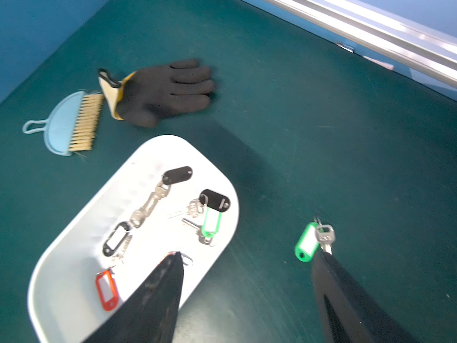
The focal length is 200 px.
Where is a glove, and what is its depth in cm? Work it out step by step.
Location: (162, 91)
Edge pixels: (107, 100), (214, 88)
Span in pixels = √((214 − 107)² + (100 − 88)²) = 108 px
Actual span ≈ 19.4 cm
Distance from the camera = focal length × actual span ÷ span in pixels = 200 × 19.4 ÷ 108 = 35.9 cm
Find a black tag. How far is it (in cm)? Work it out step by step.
Location: (176, 175)
Edge pixels: (162, 179), (192, 171)
Span in pixels = √((192 − 162)² + (179 − 171)²) = 31 px
Actual span ≈ 4.7 cm
Distance from the camera = focal length × actual span ÷ span in pixels = 200 × 4.7 ÷ 31 = 30.3 cm
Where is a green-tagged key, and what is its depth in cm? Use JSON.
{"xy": [306, 247], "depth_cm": 26.1}
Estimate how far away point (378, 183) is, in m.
0.276
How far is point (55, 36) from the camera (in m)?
0.451
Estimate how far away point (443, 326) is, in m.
0.221
